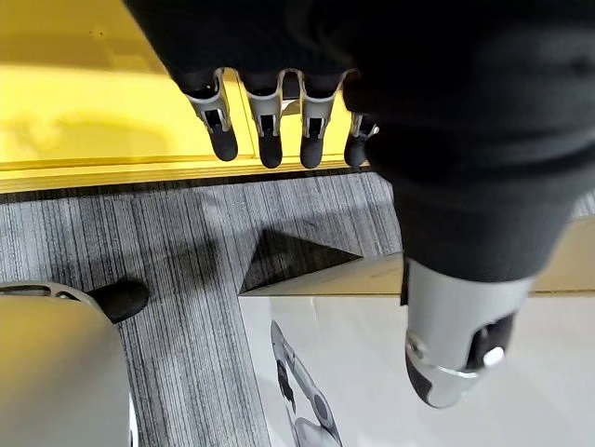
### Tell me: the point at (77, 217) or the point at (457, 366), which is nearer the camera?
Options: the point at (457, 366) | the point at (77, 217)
the point at (457, 366)

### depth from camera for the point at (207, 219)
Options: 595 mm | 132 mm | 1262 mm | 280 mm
595 mm

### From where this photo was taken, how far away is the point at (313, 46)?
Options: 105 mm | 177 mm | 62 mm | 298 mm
62 mm

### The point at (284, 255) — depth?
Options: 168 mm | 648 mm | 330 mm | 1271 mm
648 mm

